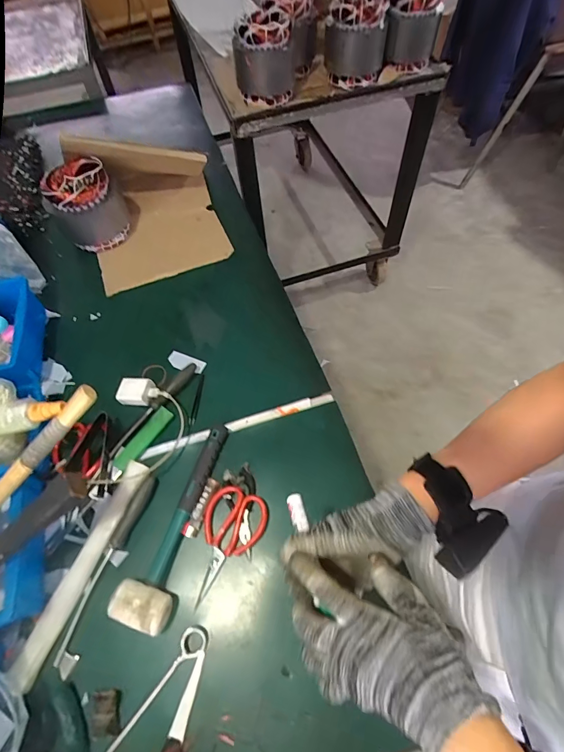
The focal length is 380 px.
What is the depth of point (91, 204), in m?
0.74
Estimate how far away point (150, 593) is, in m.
0.53
